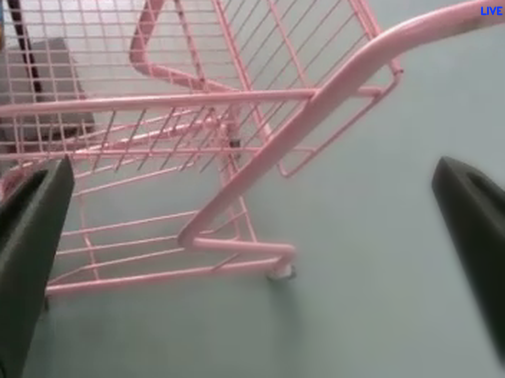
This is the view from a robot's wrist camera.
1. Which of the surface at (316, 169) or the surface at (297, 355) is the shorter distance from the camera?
The surface at (297, 355)
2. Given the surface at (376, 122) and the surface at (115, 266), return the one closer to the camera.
The surface at (115, 266)
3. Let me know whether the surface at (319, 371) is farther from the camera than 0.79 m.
Yep
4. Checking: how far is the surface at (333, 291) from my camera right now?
1.21 m
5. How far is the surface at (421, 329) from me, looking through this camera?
1.23 m
